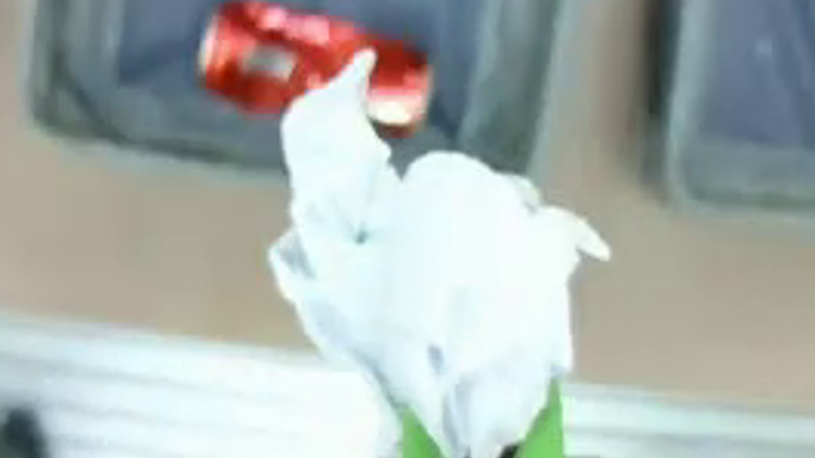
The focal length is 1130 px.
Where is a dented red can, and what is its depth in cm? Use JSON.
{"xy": [262, 56], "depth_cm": 61.5}
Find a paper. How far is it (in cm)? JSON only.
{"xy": [425, 275], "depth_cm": 12.7}
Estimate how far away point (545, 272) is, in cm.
12.9
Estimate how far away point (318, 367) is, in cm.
84.0
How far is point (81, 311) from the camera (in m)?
0.679
